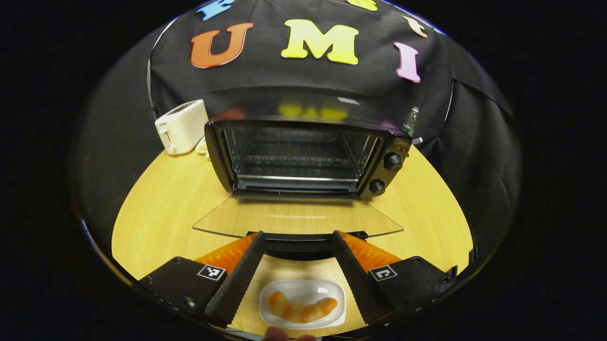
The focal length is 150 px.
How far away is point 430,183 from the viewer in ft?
1.268

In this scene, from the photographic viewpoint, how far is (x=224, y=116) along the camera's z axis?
20.1 centimetres

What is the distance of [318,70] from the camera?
54.6 centimetres

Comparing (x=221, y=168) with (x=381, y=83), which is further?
(x=381, y=83)

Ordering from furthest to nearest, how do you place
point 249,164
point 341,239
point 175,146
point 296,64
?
1. point 296,64
2. point 175,146
3. point 249,164
4. point 341,239

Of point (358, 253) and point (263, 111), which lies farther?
point (263, 111)

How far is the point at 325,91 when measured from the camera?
0.618 metres

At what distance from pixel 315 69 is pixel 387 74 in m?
0.378

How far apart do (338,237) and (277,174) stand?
211mm

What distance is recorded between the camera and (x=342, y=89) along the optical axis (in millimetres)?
608

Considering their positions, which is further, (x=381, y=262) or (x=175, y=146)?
(x=175, y=146)

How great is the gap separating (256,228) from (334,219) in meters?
0.157

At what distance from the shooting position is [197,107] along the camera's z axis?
1.370ft

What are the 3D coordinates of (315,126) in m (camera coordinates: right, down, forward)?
(0.018, -0.074, 0.199)

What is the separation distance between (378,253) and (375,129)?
0.192 m

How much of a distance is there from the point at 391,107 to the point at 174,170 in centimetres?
102.7

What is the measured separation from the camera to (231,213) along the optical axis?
28.5 cm

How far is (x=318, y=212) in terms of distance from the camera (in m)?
0.305

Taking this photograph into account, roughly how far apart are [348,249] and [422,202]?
0.373 meters

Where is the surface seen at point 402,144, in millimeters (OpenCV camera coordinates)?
(168, -55, 209)

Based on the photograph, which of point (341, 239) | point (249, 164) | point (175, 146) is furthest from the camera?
point (175, 146)

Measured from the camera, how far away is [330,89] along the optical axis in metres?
0.610

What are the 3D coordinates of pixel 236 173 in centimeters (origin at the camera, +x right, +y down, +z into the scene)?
(-12.9, 0.0, 28.2)
